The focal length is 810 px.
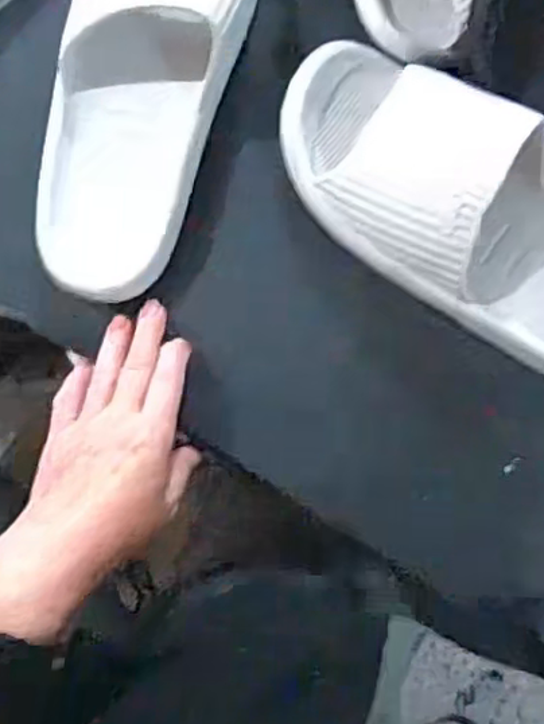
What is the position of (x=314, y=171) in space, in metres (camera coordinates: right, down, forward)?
(0.027, -0.119, 0.491)

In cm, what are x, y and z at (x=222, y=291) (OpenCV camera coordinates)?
(-3.1, -4.7, 52.1)

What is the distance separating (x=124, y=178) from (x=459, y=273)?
213mm

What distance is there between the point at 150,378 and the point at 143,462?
55 mm

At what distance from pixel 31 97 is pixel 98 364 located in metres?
0.209

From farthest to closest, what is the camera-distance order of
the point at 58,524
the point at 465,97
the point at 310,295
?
the point at 310,295 > the point at 465,97 > the point at 58,524

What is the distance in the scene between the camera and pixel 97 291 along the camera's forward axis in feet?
1.616

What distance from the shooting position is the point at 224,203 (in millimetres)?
522

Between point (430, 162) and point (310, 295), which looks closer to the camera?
point (430, 162)

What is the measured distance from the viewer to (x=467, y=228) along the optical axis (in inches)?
17.84

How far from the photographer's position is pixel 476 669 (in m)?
0.347

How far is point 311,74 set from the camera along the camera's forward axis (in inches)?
19.62

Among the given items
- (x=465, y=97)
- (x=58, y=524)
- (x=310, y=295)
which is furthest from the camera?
(x=310, y=295)

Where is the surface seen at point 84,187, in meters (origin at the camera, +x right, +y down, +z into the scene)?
(-0.115, -0.109, 0.497)

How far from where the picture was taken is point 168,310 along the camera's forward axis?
0.507 metres

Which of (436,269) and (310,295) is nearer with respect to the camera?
(436,269)

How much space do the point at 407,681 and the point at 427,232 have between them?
24.5 centimetres

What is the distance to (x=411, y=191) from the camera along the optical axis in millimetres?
470

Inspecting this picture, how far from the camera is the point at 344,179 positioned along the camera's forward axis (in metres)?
0.486

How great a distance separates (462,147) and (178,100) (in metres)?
0.175

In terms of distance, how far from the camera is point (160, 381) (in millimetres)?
474

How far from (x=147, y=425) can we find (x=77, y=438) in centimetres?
4.1
